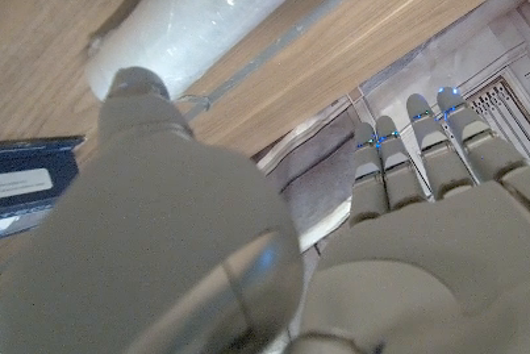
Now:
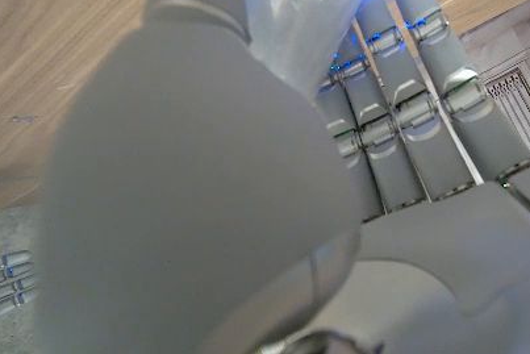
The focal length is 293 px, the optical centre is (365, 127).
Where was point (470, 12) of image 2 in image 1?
[433, 15]
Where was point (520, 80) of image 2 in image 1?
[505, 92]
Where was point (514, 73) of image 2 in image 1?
[497, 82]
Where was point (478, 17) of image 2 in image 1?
[444, 19]
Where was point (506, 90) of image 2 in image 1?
[490, 105]
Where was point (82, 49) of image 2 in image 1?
out of view
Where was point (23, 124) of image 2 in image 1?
out of view
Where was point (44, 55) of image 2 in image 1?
out of view
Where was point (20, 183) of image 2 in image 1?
out of view
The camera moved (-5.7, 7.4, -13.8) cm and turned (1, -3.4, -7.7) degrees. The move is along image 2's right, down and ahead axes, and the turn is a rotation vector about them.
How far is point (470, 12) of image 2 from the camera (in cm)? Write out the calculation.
Same point in image 1: (433, 15)
Lens distortion: small, but non-square pixels can throw off triangulation
Depth by eye ≈ 53.7 cm
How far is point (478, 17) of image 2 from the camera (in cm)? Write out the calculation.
Same point in image 1: (444, 19)
Lens distortion: small, but non-square pixels can throw off triangulation
Depth by eye ≈ 57.5 cm
